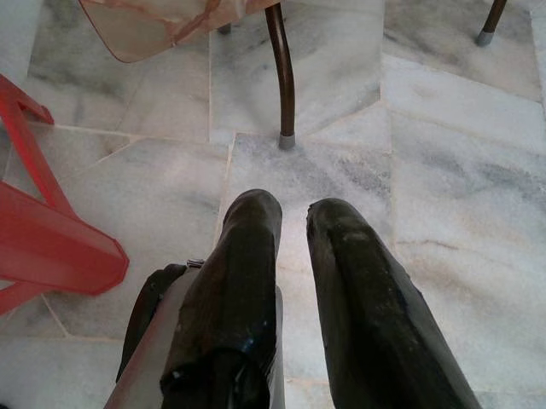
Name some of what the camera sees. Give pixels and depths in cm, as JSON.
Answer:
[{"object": "marble floor", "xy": [444, 178], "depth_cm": 60.4}]

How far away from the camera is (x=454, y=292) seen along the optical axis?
540mm

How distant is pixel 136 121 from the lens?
1.963 feet

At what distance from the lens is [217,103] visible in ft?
2.031

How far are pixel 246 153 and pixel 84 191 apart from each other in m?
0.269

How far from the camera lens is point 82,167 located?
0.564m

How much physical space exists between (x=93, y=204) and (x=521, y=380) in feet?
2.289

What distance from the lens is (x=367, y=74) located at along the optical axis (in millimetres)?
666

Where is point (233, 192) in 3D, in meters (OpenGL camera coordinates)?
(-0.062, 0.014, -0.566)

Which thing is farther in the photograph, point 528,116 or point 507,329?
point 528,116

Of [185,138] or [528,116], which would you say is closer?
[185,138]

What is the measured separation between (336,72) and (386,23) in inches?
6.93

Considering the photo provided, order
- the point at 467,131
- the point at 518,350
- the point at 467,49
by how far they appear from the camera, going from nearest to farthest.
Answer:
the point at 518,350 < the point at 467,131 < the point at 467,49

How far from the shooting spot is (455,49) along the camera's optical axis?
70.5 cm

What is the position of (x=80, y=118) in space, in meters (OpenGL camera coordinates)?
(-0.330, 0.144, -0.595)

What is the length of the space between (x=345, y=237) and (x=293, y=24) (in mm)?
724

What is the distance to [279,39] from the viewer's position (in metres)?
0.479

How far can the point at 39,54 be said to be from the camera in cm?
63.9
